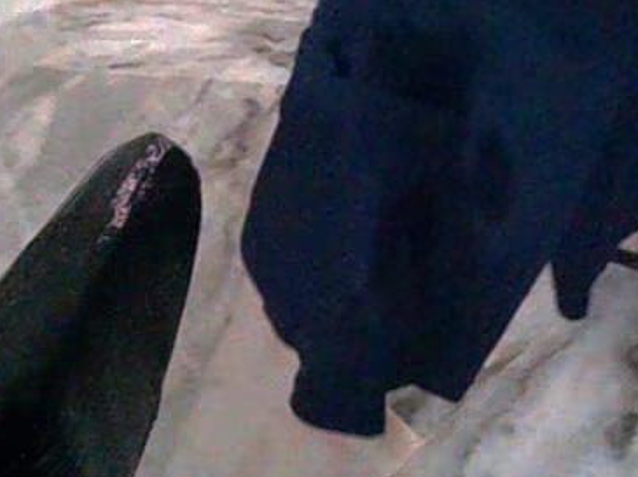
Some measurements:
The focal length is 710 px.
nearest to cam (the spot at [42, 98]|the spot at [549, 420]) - The spot at [549, 420].
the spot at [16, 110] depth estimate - 130.9 centimeters.
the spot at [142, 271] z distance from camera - 7.9 centimeters.
